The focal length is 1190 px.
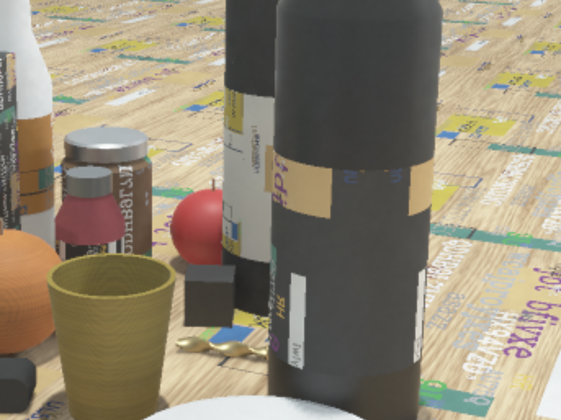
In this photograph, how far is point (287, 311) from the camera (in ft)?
2.130

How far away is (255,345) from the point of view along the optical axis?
2.549 ft

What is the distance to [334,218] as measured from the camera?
2.027ft

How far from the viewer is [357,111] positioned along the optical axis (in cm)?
60.0

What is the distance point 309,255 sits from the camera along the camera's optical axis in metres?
0.629

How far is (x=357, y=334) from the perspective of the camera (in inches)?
25.03

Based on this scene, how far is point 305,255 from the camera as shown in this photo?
2.071 feet

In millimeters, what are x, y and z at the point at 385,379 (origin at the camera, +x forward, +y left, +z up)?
(649, -57, -92)

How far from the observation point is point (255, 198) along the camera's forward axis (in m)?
0.802

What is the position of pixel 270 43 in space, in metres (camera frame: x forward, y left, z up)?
(0.768, 0.006, 0.109)

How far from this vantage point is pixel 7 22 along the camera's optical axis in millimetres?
866
